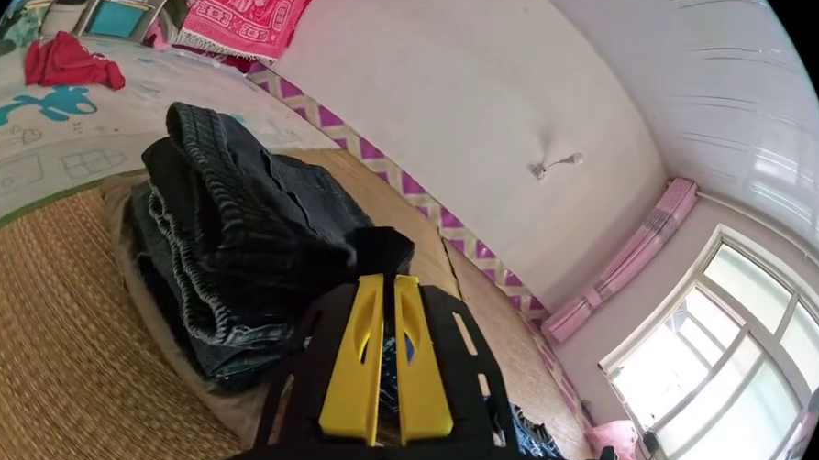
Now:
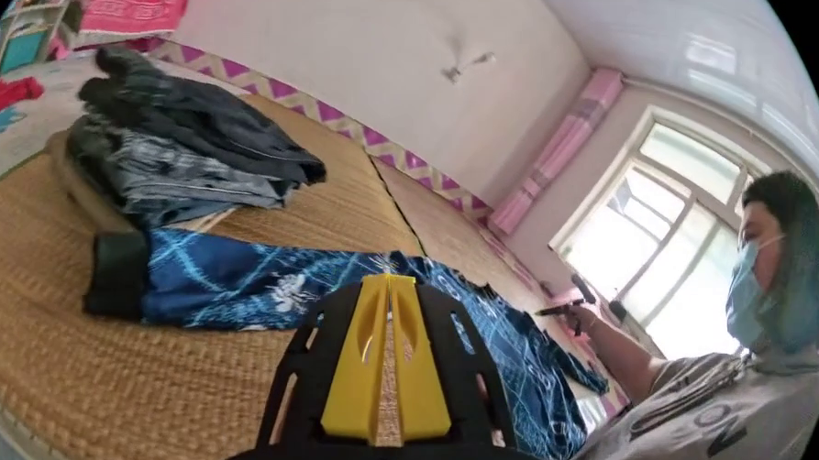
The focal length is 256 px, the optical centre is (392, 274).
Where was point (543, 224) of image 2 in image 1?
[598, 339]
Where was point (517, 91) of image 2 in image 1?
[597, 196]
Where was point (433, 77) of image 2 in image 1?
[519, 170]
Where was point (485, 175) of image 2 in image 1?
[550, 277]
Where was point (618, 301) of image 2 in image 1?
[653, 431]
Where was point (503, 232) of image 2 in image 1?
[555, 339]
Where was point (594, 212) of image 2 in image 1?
[652, 333]
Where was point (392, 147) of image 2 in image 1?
[465, 233]
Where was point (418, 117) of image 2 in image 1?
[497, 209]
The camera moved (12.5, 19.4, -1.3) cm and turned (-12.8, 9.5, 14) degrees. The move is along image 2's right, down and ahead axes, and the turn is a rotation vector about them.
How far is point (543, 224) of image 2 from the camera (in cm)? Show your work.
Match in image 1: (598, 339)
Lens distortion: too large to triangulate
Estimated depth ≈ 227.4 cm
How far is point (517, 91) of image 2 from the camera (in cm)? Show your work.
Match in image 1: (597, 196)
Lens distortion: too large to triangulate
Estimated depth ≈ 195.9 cm
